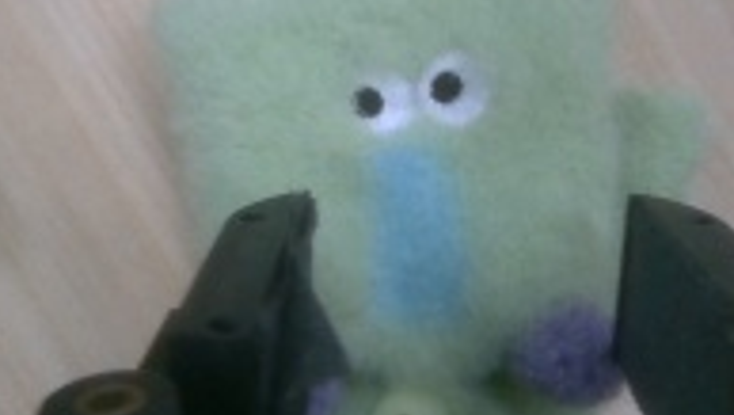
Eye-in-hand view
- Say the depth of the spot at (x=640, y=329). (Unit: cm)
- 8.6 cm
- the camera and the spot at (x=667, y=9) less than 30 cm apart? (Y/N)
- Y
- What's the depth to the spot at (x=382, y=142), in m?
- 0.102 m
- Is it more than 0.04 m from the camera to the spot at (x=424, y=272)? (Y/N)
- Y
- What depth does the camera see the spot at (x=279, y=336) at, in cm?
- 7.6 cm
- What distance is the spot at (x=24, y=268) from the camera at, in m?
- 0.134 m
